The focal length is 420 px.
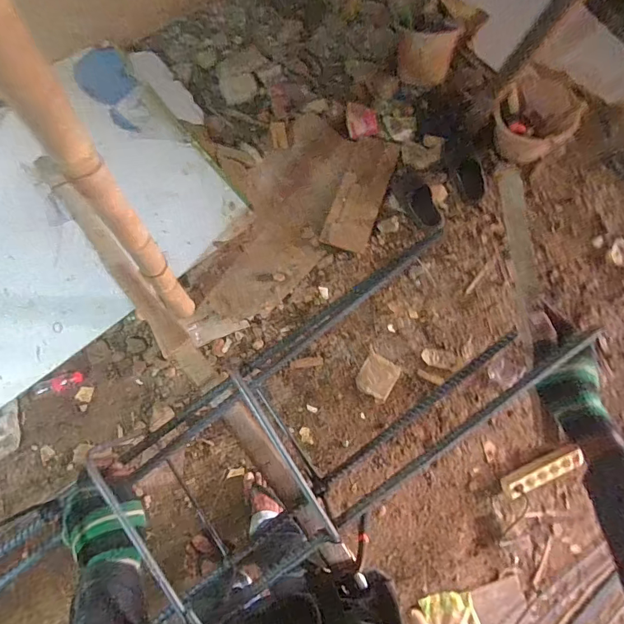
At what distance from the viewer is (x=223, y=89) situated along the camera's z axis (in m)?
1.658

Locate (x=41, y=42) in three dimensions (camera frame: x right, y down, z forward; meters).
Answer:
(-0.982, -0.975, 1.511)

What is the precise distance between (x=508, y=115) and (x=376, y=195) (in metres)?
0.507

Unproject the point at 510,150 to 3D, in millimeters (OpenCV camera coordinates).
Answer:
(722, -588, 1517)

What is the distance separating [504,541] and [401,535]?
30.2cm

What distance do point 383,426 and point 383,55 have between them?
4.751ft

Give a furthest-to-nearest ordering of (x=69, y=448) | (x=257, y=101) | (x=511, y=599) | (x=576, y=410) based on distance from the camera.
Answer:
(x=257, y=101) → (x=69, y=448) → (x=511, y=599) → (x=576, y=410)

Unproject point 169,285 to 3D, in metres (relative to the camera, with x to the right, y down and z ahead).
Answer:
(-0.380, -0.071, 1.111)

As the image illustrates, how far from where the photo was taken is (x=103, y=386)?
4.432 feet

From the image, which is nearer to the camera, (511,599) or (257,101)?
(511,599)

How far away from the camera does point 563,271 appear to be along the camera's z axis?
145.0 centimetres

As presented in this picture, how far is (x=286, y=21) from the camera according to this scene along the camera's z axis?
175.2cm

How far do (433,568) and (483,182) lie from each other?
127.9cm

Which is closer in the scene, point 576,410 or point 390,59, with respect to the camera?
point 576,410

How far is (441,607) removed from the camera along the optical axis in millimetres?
1151

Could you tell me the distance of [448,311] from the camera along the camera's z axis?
1.415 meters

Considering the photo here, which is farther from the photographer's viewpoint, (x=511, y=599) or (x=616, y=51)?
(x=616, y=51)

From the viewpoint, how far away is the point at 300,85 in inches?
69.12

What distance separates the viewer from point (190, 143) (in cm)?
154.8

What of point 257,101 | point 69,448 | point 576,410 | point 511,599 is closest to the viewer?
point 576,410

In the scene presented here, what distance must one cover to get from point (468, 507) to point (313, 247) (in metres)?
0.960

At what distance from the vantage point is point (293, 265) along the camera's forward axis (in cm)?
144.2

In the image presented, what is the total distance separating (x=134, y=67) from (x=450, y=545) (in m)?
1.962
